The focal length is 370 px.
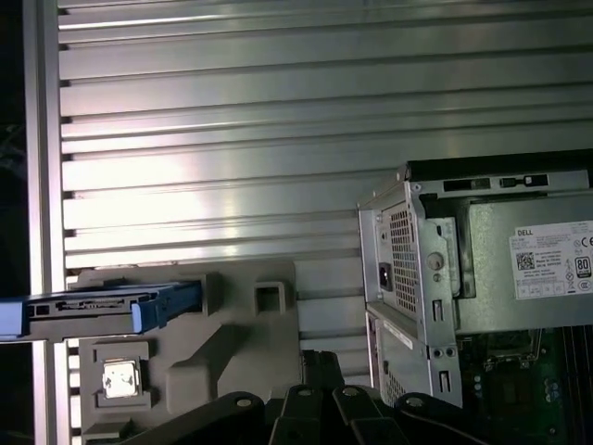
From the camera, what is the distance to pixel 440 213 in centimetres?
20.5

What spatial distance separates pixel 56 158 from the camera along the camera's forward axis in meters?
0.38

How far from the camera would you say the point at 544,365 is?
1.146 feet

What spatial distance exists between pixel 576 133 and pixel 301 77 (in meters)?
0.30

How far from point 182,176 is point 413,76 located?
0.27 m

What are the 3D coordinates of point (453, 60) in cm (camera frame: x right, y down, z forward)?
(16.7, -17.7, 38.7)

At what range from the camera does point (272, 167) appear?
1.245 feet

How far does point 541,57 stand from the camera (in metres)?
0.39

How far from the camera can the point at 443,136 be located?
1.253 feet

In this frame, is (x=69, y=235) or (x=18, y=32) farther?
(x=18, y=32)

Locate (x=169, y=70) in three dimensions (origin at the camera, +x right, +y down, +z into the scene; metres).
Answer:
(-0.135, -0.166, 0.385)

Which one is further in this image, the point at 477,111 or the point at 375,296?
the point at 477,111

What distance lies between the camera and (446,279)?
20.0 centimetres

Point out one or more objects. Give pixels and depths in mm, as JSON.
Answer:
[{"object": "disk", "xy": [103, 307], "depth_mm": 216}]

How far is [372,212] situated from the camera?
0.36 metres

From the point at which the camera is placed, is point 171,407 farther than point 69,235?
No

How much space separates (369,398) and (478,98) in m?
0.37

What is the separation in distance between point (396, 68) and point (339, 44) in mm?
65
